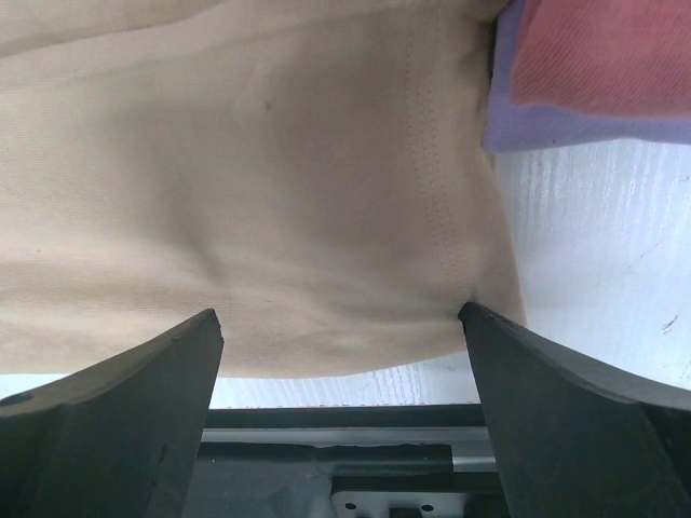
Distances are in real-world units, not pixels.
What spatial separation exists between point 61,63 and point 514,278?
154 millimetres

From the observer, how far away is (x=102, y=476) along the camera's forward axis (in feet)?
0.249

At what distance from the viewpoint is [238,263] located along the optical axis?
15.3cm

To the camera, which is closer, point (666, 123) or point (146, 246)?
point (666, 123)

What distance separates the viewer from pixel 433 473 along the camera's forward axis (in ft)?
0.700

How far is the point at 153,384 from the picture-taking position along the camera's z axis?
96 mm

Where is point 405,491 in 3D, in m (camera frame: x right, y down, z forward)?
(0.031, 0.120, 0.222)

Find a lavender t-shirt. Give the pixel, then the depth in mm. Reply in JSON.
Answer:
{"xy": [540, 135], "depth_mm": 104}

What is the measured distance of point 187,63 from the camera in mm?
117

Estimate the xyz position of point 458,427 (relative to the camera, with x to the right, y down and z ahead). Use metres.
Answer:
(0.053, 0.077, 0.198)

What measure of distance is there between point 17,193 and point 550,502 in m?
0.183

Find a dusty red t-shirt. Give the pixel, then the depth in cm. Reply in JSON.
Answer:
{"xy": [605, 54], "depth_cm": 6.7}

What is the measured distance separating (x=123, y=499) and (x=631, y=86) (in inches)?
4.79

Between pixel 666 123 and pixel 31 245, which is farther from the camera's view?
pixel 31 245

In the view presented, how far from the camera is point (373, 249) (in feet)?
0.464

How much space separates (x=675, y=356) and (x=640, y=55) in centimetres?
13.7

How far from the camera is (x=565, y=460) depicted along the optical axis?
8.3cm

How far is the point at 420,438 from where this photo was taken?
20.5 centimetres

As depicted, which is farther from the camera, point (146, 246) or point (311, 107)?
point (146, 246)
